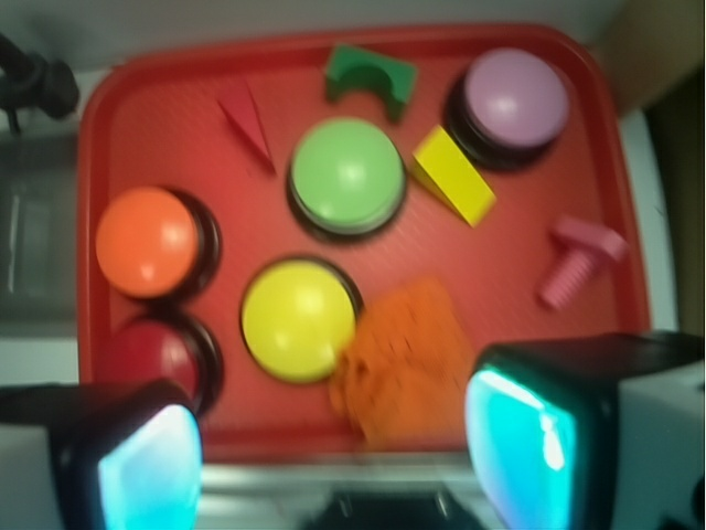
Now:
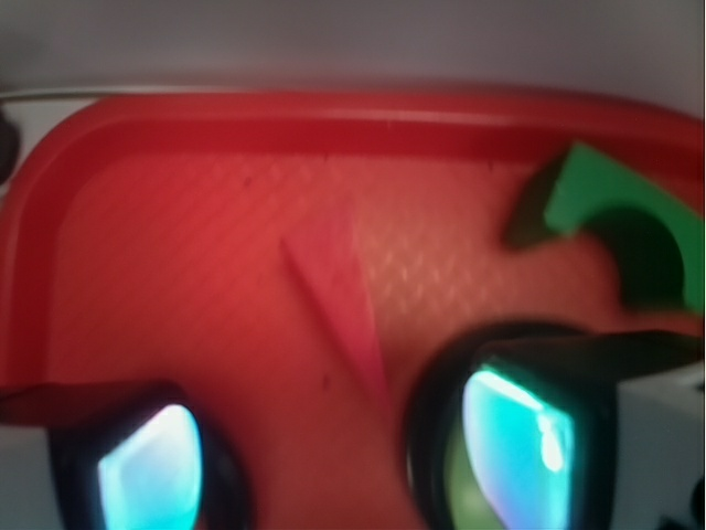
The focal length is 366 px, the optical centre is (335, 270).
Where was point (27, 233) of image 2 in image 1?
[101, 128]
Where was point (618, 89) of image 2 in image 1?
[385, 18]
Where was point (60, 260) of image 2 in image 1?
[119, 141]
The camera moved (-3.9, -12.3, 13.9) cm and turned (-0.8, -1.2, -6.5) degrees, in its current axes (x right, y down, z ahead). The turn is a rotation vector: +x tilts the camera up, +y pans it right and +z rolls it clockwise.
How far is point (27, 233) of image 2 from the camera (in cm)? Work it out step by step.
Same point in image 1: (101, 128)
Lens distortion: too large to triangulate
Estimated depth: about 14.1 cm
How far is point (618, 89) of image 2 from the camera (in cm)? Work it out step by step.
Same point in image 1: (385, 18)
Lens distortion: too large to triangulate
Estimated depth: about 12.3 cm
